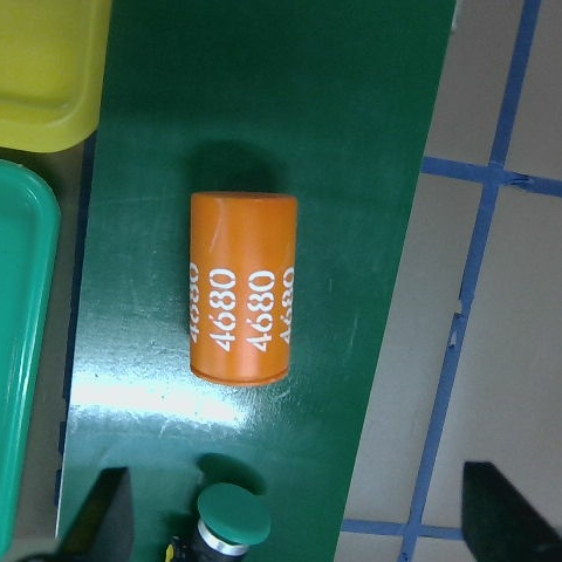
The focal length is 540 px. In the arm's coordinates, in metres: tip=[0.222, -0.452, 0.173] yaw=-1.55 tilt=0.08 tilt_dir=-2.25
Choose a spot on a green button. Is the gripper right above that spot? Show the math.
Green button: at (233, 514)
Going straight down, the gripper lands at: (270, 388)
Gap right in the picture: about -0.019 m
Gap up in the picture: about -0.074 m
Picture right, in the arm's axes = (cos(yaw), sin(yaw)) = (cos(-1.55), sin(-1.55)) = (0.021, -1.000)
Picture up, in the arm's axes = (-sin(yaw), cos(yaw)) = (1.000, 0.021)
Move = gap right * picture right + gap up * picture up = -0.019 * (0.021, -1.000) + (-0.074) * (1.000, 0.021) = (-0.074, 0.017) m
Goal = tip + move = (0.222, -0.452) + (-0.074, 0.017) = (0.148, -0.435) m
Length of the move = sqrt((-0.074)^2 + 0.017^2) = 0.076 m
Lined up (within 0.02 m)? 0.076 >= 0.02, so no
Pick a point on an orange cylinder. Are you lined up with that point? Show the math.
Orange cylinder: at (241, 269)
Going straight down, the gripper lands at: (270, 388)
Gap right in the picture: about -0.012 m
Gap up in the picture: about 0.053 m
Picture right, in the arm's axes = (cos(yaw), sin(yaw)) = (cos(-1.55), sin(-1.55)) = (0.021, -1.000)
Picture up, in the arm's axes = (-sin(yaw), cos(yaw)) = (1.000, 0.021)
Move = gap right * picture right + gap up * picture up = -0.012 * (0.021, -1.000) + 0.053 * (1.000, 0.021) = (0.053, 0.013) m
Goal = tip + move = (0.222, -0.452) + (0.053, 0.013) = (0.275, -0.439) m
Length of the move = sqrt(0.053^2 + 0.013^2) = 0.055 m
Lined up (within 0.02 m)? 0.055 >= 0.02, so no
